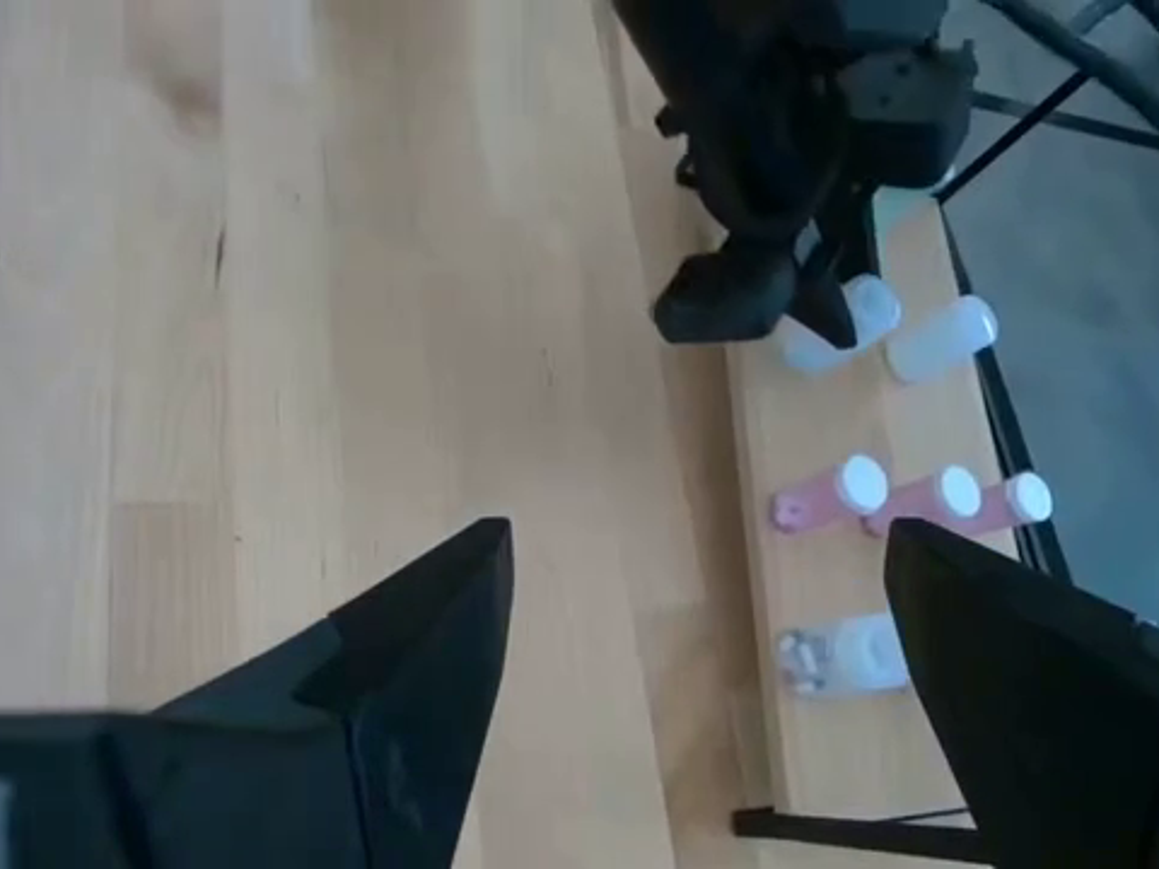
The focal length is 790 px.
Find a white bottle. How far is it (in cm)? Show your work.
Position in the image: (950, 336)
Edge pixels: (891, 369), (993, 313)
Span in pixels = √((993 - 891)² + (369 - 313)²) = 116 px
Actual span ≈ 6.6 cm
Depth = focal length × actual span / span in pixels = 790 × 6.6 / 116 = 44.9 cm
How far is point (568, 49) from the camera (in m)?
0.531
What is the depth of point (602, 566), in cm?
41.6
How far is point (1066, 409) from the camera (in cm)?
208.8
